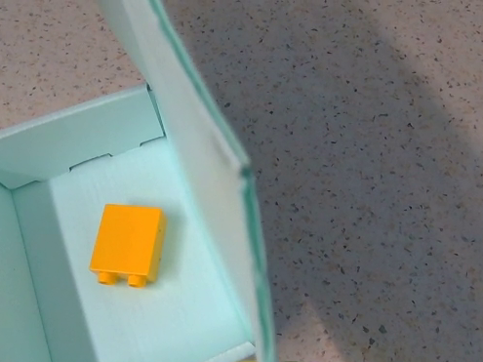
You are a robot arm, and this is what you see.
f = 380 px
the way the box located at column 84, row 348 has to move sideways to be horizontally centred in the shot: right.
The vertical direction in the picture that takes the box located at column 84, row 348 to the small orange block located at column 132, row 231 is up.
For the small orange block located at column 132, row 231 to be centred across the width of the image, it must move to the right.
